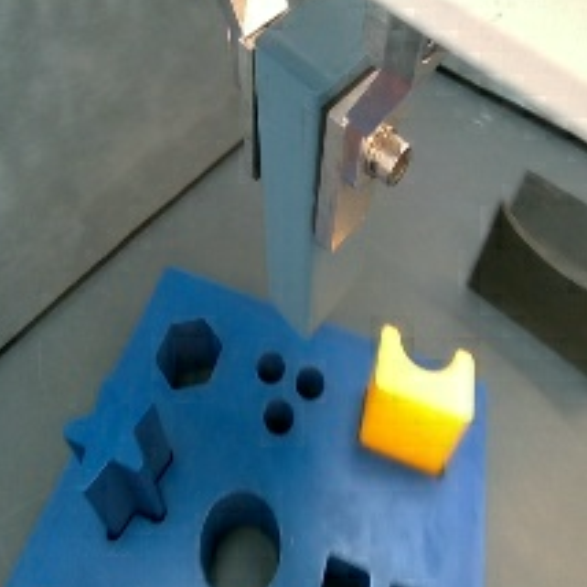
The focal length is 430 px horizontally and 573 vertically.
* **sensor-to-spot at pixel (15,37) distance:** 331 mm
* **the yellow block at pixel (418,399) camera range:** 218 mm
* **the spot at pixel (119,31) depth (from camera):** 381 mm
* **proximity winner the spot at pixel (314,157) vs the spot at pixel (297,574):** the spot at pixel (314,157)
* **depth to the spot at pixel (549,322):** 347 mm
* **the spot at pixel (259,135) camera depth:** 145 mm
* **estimated depth of the spot at pixel (223,418):** 262 mm
